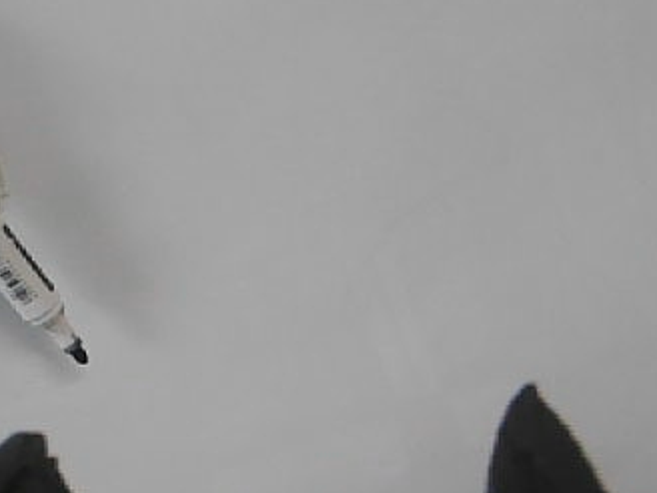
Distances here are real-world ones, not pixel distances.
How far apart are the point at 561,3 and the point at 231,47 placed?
0.127 metres

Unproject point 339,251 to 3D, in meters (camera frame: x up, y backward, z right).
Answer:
(-0.002, -0.376, 0.004)

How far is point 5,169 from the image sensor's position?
0.328 m

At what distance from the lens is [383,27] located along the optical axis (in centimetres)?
35.7

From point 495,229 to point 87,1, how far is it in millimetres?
178

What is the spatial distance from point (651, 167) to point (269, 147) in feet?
0.528

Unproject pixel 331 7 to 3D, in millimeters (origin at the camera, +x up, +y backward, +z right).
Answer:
(84, -349, 1)

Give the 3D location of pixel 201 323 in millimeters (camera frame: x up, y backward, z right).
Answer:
(-29, -366, -48)

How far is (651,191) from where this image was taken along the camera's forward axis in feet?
1.348

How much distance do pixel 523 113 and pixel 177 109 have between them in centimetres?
13.4

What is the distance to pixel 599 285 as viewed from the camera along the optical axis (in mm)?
416

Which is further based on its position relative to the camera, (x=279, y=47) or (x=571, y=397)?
(x=571, y=397)

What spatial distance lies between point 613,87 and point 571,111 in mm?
19

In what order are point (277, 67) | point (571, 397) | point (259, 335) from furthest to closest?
point (571, 397), point (259, 335), point (277, 67)

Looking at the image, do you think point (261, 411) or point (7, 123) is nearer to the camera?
point (7, 123)

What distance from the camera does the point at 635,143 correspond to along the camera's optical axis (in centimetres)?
40.3

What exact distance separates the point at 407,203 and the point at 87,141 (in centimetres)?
12.3

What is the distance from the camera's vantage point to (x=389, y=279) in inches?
15.17

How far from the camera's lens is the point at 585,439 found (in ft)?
1.431

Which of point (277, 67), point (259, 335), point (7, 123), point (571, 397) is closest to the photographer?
point (7, 123)

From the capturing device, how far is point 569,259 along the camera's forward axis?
40.8 cm

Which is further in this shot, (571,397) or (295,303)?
(571,397)

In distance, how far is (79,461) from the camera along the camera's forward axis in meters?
0.365
